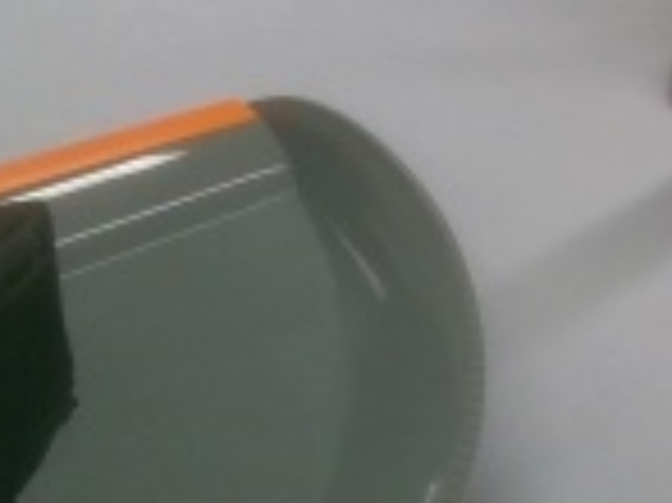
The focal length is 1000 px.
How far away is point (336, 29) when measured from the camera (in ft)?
0.956

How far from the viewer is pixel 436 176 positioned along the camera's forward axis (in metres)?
0.246

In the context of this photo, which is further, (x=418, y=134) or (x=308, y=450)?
(x=418, y=134)

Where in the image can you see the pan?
[194, 317]

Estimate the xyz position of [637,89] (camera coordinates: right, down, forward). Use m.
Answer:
(0.087, -0.047, 0.279)

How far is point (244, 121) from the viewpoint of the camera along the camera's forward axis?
0.247 m

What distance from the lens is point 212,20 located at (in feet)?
0.955

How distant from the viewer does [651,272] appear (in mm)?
226

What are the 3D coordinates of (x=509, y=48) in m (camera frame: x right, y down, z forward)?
(0.052, -0.061, 0.291)

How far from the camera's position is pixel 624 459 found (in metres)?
0.189

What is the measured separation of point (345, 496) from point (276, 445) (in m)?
0.017

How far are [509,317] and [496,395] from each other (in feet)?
0.072

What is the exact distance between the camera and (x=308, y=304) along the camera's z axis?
0.213 metres

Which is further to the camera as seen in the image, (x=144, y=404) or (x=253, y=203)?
(x=253, y=203)

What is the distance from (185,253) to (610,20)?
167 mm

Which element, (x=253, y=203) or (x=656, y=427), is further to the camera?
(x=253, y=203)

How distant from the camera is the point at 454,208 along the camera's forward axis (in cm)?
23.8

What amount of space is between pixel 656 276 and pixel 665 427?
0.139 ft
